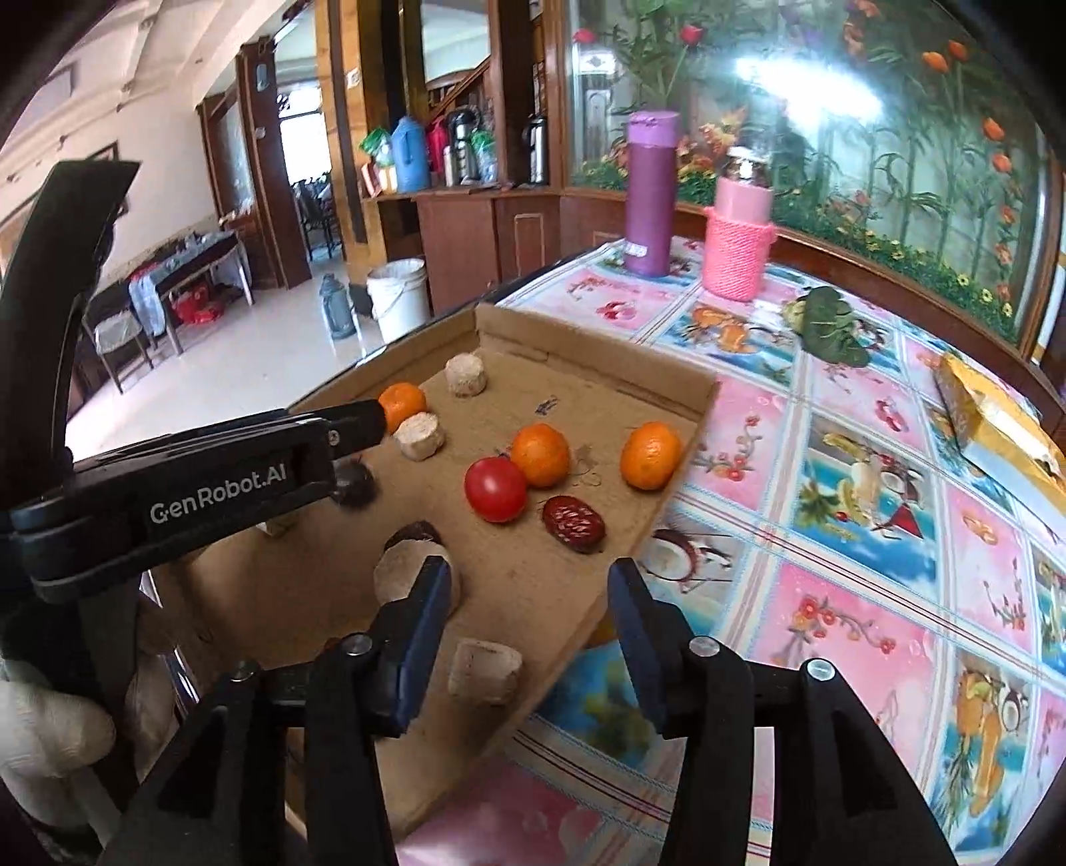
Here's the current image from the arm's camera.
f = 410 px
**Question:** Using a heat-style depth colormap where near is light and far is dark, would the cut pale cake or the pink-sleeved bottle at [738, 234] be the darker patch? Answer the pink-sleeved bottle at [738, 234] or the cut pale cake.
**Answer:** The pink-sleeved bottle

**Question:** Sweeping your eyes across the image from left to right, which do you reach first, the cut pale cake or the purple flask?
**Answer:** The cut pale cake

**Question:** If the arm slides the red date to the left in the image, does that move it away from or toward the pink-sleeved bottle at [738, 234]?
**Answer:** Away from

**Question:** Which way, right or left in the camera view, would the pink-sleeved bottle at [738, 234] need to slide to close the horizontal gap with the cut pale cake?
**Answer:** Left

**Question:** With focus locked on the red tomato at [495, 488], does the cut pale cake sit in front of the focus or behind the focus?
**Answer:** In front of the focus

